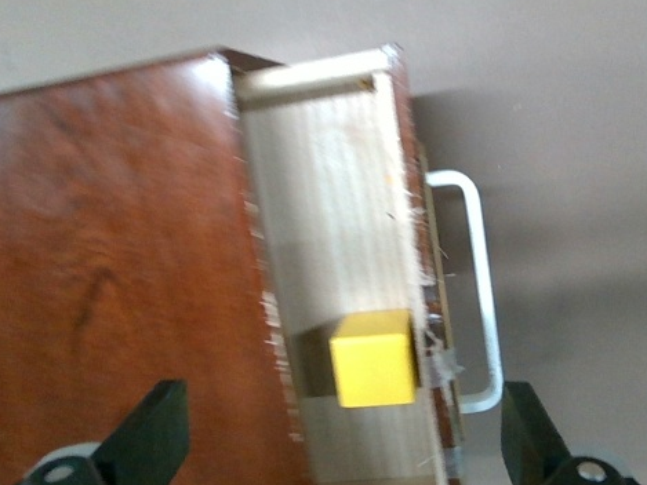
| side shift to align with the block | 0.005 m to the right |
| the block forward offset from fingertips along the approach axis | 0.147 m |
